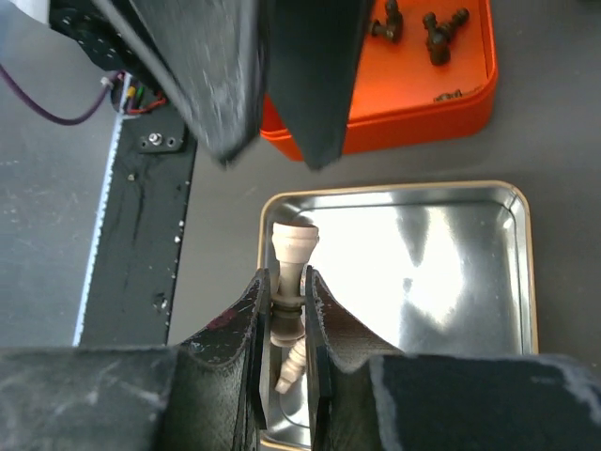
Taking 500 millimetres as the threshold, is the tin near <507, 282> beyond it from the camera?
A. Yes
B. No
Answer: B. No
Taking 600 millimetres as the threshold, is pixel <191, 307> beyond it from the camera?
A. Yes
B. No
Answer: B. No
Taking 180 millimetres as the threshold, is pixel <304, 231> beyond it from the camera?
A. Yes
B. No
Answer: B. No
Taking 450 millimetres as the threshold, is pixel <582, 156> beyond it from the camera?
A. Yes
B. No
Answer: B. No
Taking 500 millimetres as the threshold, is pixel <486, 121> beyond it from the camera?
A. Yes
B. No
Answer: B. No
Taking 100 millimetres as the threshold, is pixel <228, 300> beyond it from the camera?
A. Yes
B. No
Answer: A. Yes
